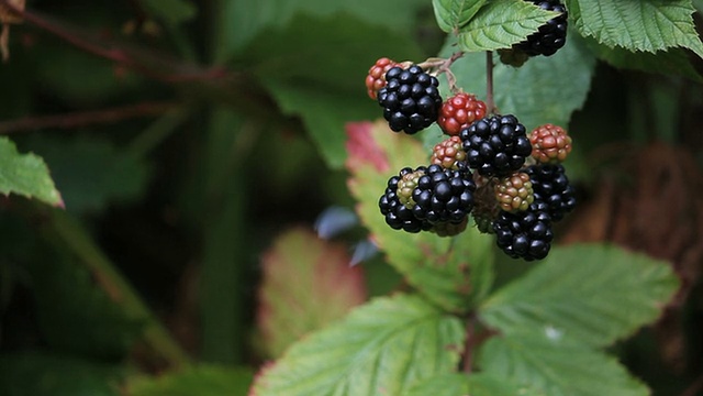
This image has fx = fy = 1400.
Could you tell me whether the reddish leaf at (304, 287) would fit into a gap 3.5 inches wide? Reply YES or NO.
YES.
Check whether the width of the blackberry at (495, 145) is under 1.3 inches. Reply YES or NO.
YES.
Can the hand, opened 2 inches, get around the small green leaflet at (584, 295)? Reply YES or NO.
YES.
